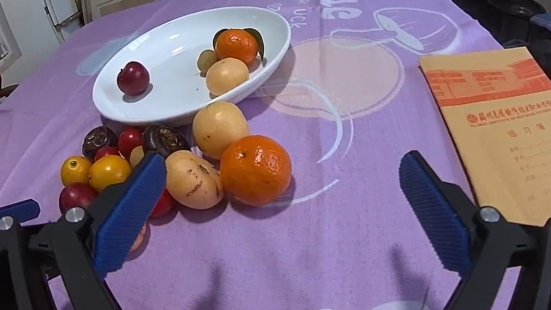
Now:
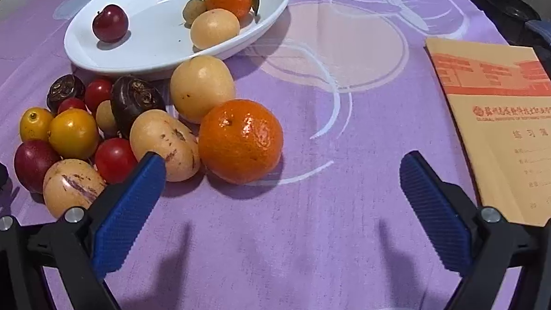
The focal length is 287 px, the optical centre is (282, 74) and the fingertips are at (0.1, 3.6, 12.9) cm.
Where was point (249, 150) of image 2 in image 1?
[261, 176]
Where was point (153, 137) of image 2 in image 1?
[182, 173]
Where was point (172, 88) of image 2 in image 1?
[194, 131]
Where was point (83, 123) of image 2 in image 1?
[119, 167]
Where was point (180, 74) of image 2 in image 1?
[200, 119]
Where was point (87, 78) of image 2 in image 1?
[118, 128]
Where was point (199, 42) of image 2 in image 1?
[214, 89]
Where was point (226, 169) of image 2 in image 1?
[244, 194]
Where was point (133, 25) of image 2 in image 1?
[153, 78]
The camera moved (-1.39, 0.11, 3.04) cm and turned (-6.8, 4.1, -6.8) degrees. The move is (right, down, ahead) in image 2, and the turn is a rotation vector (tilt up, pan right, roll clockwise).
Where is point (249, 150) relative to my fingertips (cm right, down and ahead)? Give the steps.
In image 1: (261, 176)
Lens distortion: small
Without the rotation = (261, 176) rotated by (6.8, -4.1, 6.8) degrees = (232, 136)
Disparity in x = 232 - 249 = -17 px
Pixels from centre = 232 - 282 = -50 px
Depth = (focal length * move right - pixels from centre * move ahead) / disparity = (287 * (-1.39) - (-50) * 3.04) / (-17) = (-398.93 - (-152)) / (-17) = -246.93 / (-17) = 14.5 cm
Right of the camera ~ -1.7 cm
Down from the camera ~ 4.0 cm
From the fingertips = (right, down, depth) - fingertips = (-1.7, 4.0, 14.5) - (0.1, 3.6, 12.9) = (-1.8, 0.4, 1.6) cm
Would the fingertips close on that exact spot? maybe
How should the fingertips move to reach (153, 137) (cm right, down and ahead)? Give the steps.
In image 1: (182, 173)
Lens distortion: too large to triangulate
Estimated depth ~ 14.1 cm
Right of the camera ~ -6.9 cm
Down from the camera ~ 3.4 cm
From the fingertips = (right, down, depth) - fingertips = (-6.9, 3.4, 14.1) - (0.1, 3.6, 12.9) = (-7.0, -0.2, 1.2) cm
Would the fingertips close on that exact spot? no
